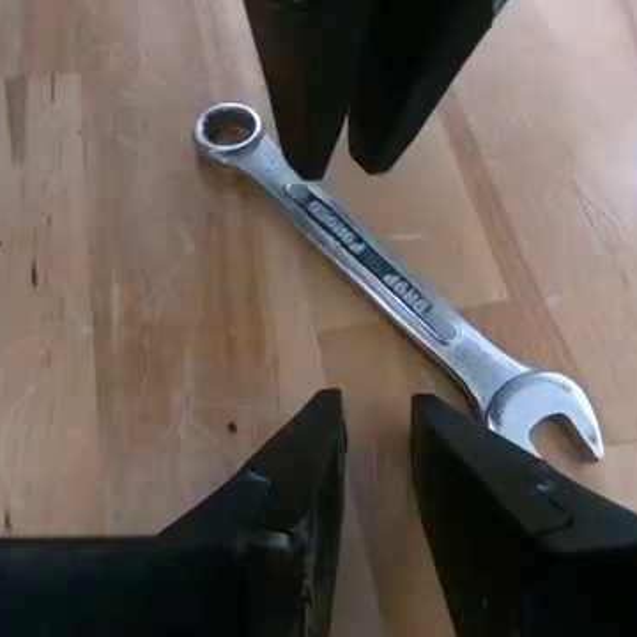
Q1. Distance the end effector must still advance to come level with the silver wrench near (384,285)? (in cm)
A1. 1.4 centimeters along the approach axis.

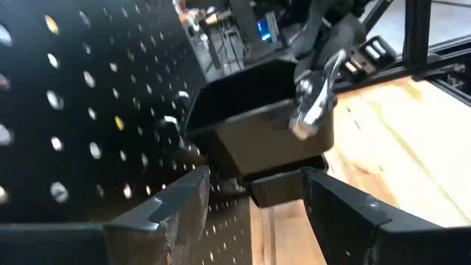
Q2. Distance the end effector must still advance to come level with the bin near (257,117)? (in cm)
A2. 5.7 centimeters along the approach axis.

